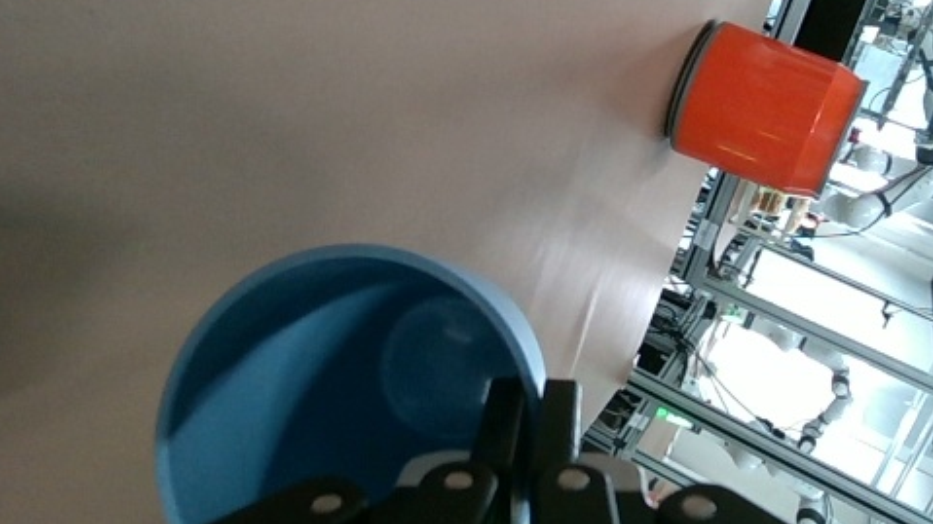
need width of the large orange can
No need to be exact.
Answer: 8 inches
